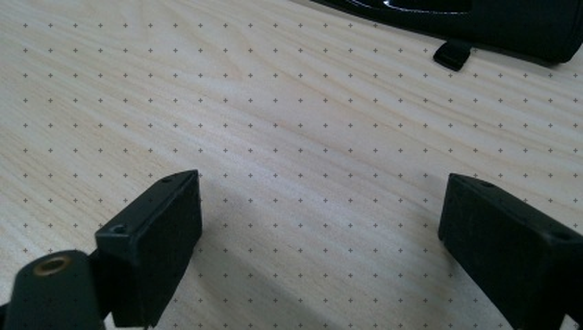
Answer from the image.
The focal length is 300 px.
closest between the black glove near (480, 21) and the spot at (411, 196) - The spot at (411, 196)
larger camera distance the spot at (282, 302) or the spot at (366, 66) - The spot at (366, 66)
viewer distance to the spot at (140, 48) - 5.8 inches
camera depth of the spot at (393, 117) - 5.0 inches
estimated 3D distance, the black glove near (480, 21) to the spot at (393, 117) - 2.6 inches
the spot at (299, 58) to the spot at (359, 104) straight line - 1.5 inches
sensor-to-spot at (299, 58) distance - 5.7 inches
